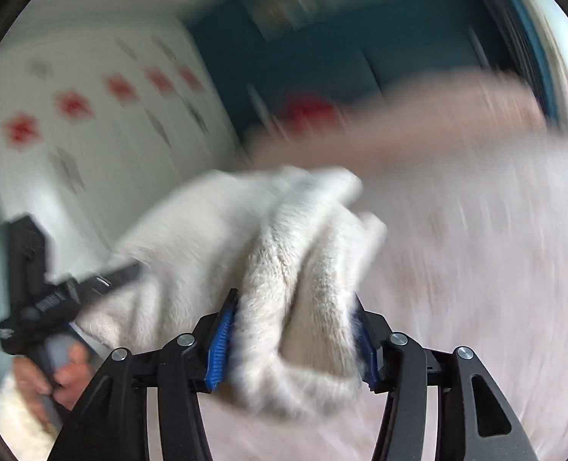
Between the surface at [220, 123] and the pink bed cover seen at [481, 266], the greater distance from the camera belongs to the surface at [220, 123].
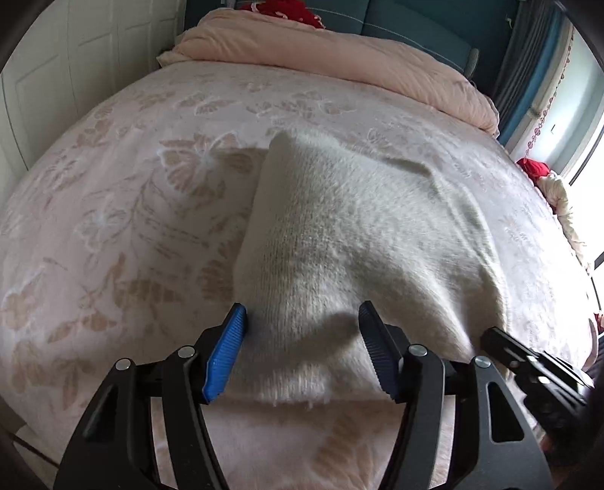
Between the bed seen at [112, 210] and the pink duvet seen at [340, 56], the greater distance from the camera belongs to the pink duvet.
